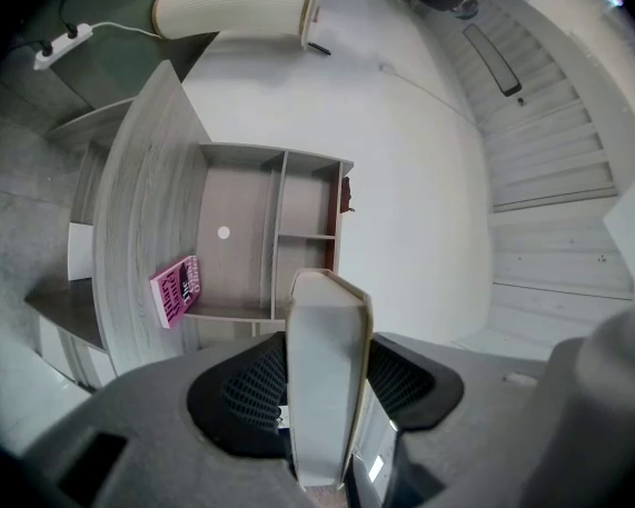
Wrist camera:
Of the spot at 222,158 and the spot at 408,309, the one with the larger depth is the spot at 408,309.
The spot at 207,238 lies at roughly twenty-four inches from the camera.
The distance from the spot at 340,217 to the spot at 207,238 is twenty-one inches.
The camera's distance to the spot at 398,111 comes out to thirty-two inches.
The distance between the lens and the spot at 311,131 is twenty-seven inches.
